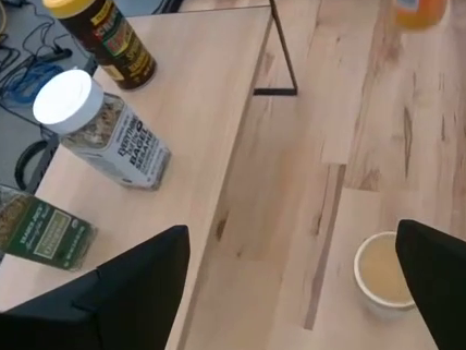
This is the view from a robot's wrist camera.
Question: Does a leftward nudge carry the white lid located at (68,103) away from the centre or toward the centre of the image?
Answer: away from the centre

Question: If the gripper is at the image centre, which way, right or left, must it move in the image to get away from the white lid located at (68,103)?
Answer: right

